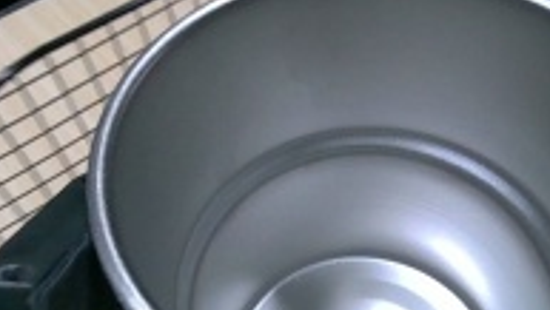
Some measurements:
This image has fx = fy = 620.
### Let me know the depth of point [411, 58]. Measure in cm.
10.5 centimetres.

### Which is nearest the camera out of point [158, 174] and point [423, 240]?
Point [158, 174].

### camera to point [297, 32] distance pls
Measure in cm.
9.9 centimetres.

### Which is closer to where the photo was taken from, point [186, 1] or the shiny metal cup @ [400, 223]?
The shiny metal cup @ [400, 223].

